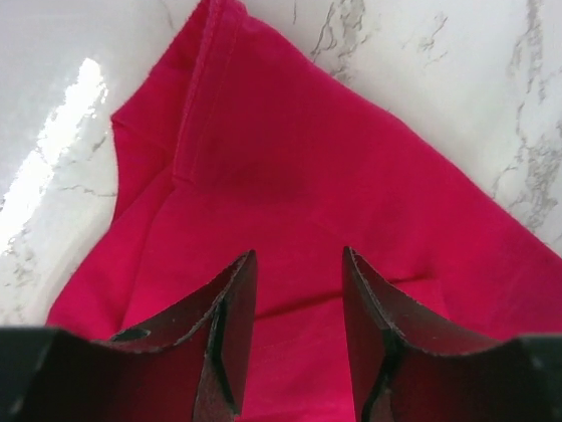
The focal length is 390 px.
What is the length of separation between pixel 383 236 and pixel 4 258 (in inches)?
6.44

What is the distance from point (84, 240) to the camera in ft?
0.54

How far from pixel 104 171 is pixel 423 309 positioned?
0.13m

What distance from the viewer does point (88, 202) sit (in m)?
0.16

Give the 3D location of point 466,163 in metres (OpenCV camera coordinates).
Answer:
(0.101, -0.026, 0.209)

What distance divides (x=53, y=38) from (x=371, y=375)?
151 mm

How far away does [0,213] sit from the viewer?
0.15m

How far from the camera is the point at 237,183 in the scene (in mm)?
162

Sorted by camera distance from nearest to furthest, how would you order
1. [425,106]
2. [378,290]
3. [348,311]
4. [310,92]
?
1. [378,290]
2. [348,311]
3. [310,92]
4. [425,106]

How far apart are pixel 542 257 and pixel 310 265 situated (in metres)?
0.16

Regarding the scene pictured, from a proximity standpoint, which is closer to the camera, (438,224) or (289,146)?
(289,146)

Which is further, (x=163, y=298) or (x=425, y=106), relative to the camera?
(x=425, y=106)

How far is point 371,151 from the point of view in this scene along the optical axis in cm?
17.3

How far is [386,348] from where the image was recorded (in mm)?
69

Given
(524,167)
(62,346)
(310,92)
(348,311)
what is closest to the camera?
(62,346)

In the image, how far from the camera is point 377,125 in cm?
16.6

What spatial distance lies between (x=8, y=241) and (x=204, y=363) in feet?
0.42

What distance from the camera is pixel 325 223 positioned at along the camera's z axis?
183 millimetres

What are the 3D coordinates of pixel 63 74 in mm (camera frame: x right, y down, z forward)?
(-79, -50, 146)

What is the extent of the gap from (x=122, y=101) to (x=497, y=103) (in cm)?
18.4

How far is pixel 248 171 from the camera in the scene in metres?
0.16

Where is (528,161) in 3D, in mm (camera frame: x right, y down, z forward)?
(145, -29, 221)

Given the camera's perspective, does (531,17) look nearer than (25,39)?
No
